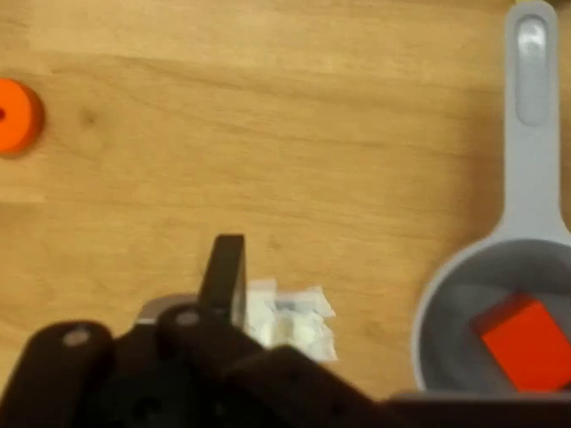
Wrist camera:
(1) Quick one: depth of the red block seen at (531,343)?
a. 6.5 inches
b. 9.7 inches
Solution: b
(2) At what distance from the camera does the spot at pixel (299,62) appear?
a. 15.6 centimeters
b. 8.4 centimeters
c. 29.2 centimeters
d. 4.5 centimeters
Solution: c
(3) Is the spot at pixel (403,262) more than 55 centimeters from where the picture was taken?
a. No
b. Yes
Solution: a
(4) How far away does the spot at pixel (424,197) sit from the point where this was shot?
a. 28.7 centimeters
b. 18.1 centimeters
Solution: a
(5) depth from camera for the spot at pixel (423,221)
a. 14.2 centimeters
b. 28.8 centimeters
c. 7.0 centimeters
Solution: b
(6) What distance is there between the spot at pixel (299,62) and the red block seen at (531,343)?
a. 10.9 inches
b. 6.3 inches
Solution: b
